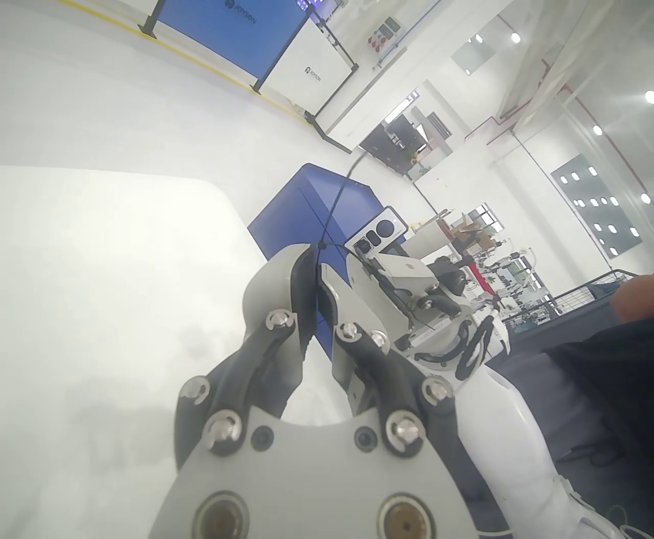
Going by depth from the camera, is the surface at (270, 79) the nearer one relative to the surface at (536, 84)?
Yes

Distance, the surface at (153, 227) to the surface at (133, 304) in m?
0.13 m

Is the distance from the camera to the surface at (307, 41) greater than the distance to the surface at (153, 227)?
Yes

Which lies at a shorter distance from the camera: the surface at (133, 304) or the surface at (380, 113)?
The surface at (133, 304)

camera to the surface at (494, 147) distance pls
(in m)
5.48 m

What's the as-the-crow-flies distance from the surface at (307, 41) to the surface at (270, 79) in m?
0.67 m

